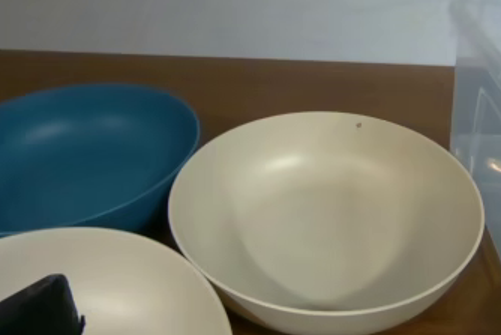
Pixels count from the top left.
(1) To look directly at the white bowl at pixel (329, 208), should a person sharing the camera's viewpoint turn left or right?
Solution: Right
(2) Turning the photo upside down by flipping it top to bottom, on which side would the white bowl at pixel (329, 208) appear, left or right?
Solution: Right
